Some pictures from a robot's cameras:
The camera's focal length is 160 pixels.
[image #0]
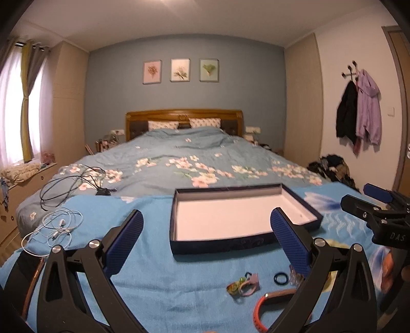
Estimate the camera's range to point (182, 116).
2.22 metres
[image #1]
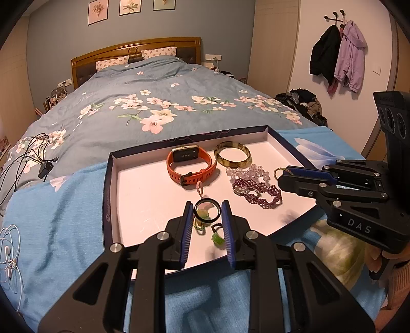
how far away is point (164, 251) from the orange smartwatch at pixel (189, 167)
0.18 metres
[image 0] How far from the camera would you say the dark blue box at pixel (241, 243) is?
0.22 metres
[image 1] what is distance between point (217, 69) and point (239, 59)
0.46 metres
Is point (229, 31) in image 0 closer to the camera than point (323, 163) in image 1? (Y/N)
N
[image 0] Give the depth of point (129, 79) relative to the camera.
2.05 metres
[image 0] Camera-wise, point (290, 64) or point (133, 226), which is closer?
Point (133, 226)
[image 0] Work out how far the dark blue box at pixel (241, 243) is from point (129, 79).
2.71 metres
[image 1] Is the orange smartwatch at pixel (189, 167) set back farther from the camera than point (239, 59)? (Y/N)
N
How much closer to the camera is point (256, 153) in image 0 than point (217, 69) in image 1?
0.67 metres
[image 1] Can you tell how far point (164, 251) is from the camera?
0.07 metres
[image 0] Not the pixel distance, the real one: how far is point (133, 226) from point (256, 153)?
1.32 metres
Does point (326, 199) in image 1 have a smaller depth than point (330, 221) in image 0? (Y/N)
Y
